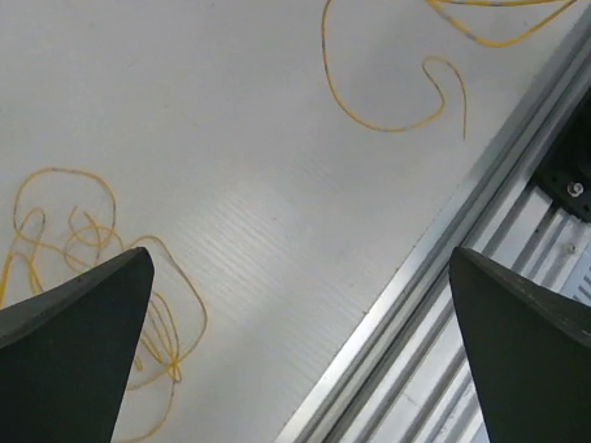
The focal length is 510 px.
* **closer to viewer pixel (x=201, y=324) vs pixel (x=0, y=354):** pixel (x=0, y=354)
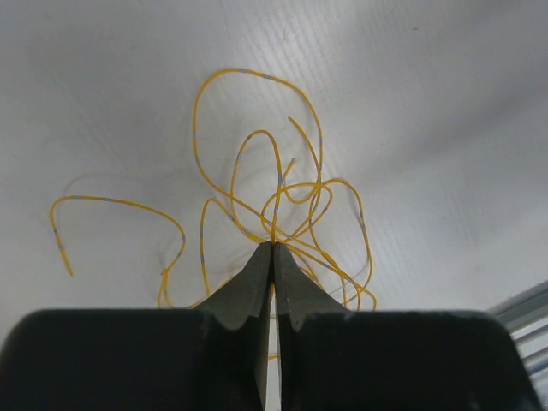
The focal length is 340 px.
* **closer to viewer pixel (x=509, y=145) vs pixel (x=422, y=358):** pixel (x=422, y=358)
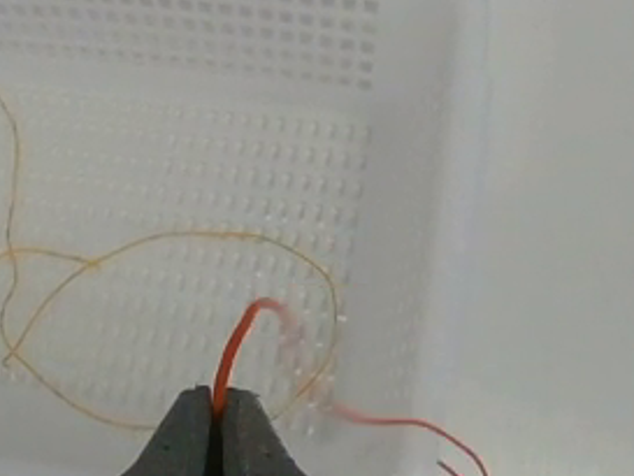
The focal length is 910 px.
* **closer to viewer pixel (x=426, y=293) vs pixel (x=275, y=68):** pixel (x=426, y=293)
